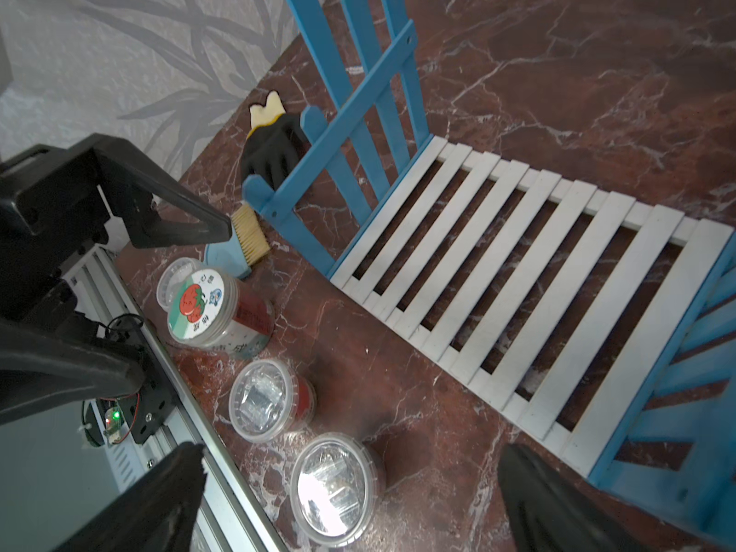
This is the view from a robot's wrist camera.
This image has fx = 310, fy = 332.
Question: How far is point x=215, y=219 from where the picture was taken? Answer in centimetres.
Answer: Approximately 18.6 cm.

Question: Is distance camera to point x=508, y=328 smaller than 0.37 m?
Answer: Yes.

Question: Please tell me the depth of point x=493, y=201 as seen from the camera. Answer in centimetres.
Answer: Approximately 32.9 cm.

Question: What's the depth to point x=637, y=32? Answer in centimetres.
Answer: Approximately 37.2 cm.

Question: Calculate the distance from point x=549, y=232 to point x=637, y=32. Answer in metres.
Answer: Approximately 0.270 m.

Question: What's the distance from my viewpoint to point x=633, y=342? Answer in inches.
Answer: Approximately 9.7 in.

